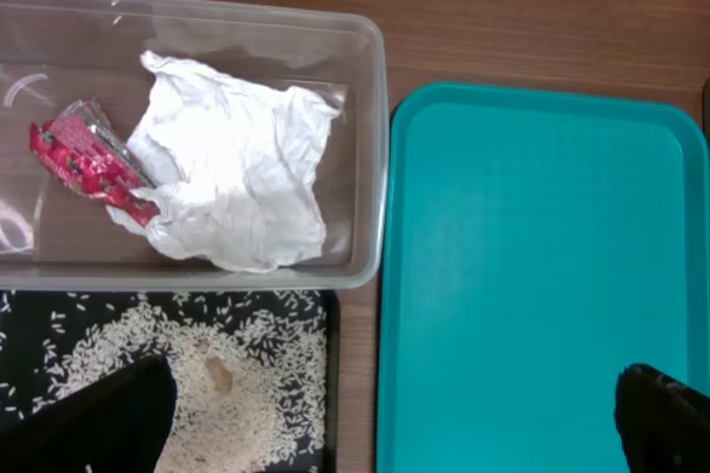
Determine the left-right offset of the red wrapper from the fingertips. I need it in cm.
left 24 cm
How far ahead of the fingertips is the red wrapper, measured along the gripper's pointing direction? I need it in cm.
26 cm
Determine if the white napkin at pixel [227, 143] is positioned left of the end effector. True or false?
true
The white napkin: still ahead of the fingertips after they advance 50 cm in the direction they face? True or false?
false
